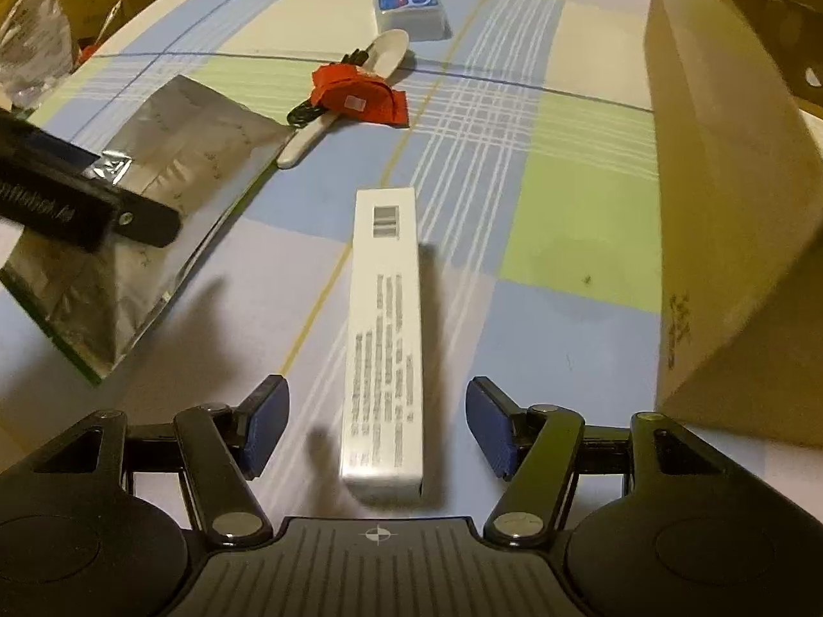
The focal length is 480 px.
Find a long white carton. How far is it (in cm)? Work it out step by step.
Pixel: (384, 334)
Endpoints: (347, 340), (423, 344)
Size in pixels = sqrt((423 - 347)^2 + (344 - 340)^2) = 76 px
Physical size: about 2.6 cm
Depth = focal length * physical size / size in pixels = 480 * 2.6 / 76 = 16.4 cm
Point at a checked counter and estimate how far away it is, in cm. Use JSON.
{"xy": [557, 161], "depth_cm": 26.5}
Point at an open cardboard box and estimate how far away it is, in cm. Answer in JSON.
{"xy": [751, 186], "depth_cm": 11.5}
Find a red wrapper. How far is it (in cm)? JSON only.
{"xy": [356, 93], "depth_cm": 29.1}
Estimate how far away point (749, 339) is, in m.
0.112
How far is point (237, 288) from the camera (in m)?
0.233
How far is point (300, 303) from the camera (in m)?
0.224
